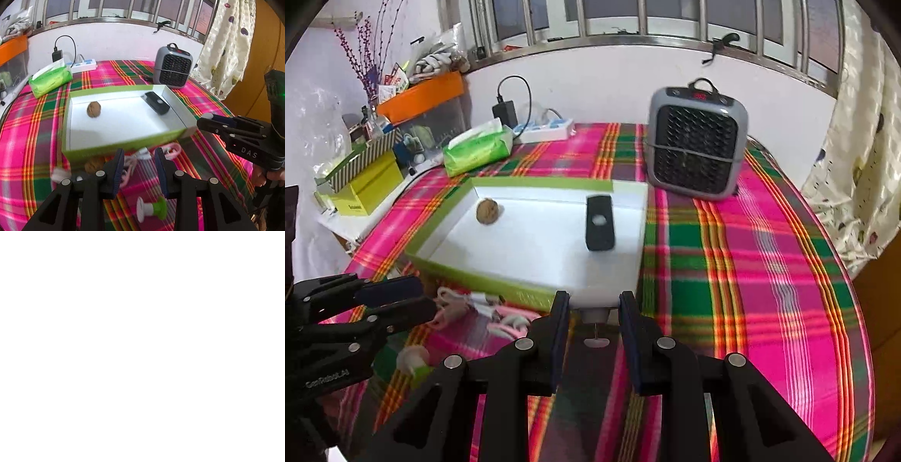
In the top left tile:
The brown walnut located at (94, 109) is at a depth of 20 cm.
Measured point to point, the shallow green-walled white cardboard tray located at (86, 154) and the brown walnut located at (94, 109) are 9 cm apart.
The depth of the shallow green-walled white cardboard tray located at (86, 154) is 14 cm.
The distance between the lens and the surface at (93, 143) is 18 cm.
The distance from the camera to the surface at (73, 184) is 6 cm.
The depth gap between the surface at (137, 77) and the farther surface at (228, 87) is 30 cm.
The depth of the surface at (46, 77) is 24 cm.
